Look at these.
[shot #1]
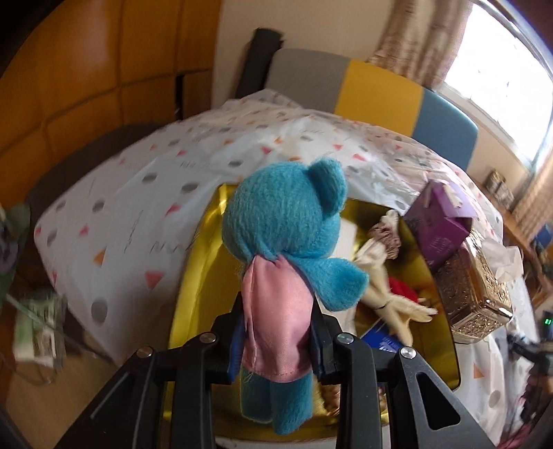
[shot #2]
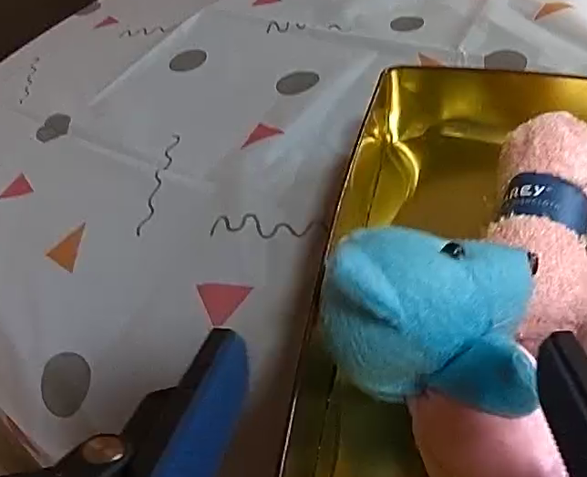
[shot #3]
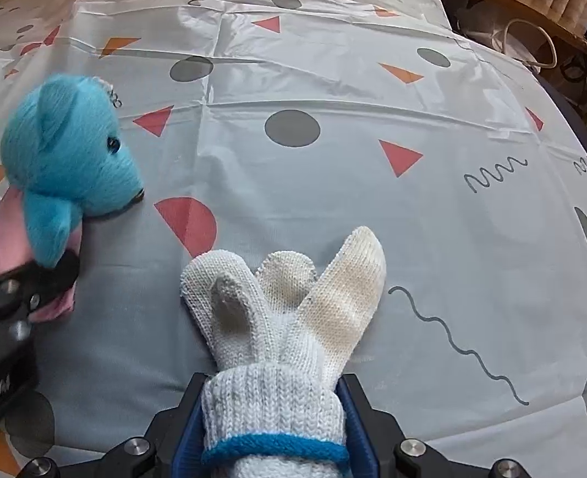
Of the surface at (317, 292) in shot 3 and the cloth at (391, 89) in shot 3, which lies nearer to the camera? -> surface at (317, 292) in shot 3
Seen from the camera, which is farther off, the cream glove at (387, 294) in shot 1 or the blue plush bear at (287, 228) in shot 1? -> cream glove
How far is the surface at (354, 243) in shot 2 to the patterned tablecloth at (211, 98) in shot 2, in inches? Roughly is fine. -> 10
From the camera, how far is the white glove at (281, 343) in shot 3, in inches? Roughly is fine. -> 4
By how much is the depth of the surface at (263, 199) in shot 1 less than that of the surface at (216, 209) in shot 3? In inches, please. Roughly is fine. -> 2
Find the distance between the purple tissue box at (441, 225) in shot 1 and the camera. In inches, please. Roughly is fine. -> 8
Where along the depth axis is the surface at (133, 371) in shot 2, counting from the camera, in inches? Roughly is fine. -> 9
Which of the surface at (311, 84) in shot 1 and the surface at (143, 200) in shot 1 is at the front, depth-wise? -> surface at (143, 200) in shot 1
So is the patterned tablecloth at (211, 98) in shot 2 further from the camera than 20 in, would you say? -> no
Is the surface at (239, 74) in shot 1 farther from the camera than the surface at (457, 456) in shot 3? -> yes
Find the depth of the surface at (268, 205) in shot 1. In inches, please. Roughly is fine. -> 4
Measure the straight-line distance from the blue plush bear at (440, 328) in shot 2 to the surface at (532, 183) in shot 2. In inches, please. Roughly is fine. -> 4
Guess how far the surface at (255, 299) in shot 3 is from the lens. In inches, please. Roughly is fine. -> 5
